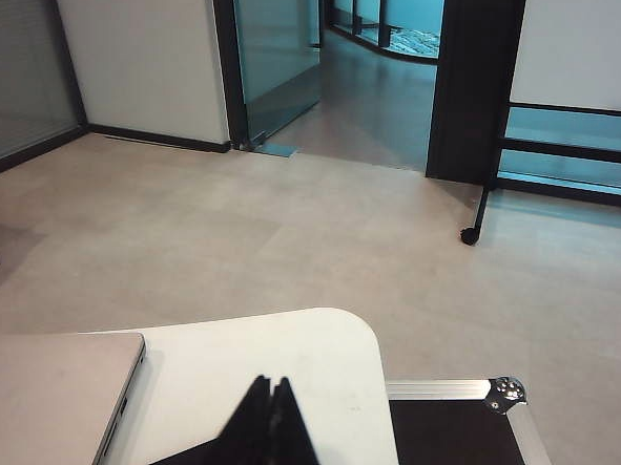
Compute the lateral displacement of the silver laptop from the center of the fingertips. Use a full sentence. Lining my fingers up with the silver laptop takes a sideways move of 192 mm to the left.
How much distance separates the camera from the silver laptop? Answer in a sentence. The distance between the camera and the silver laptop comes out to 356 mm.
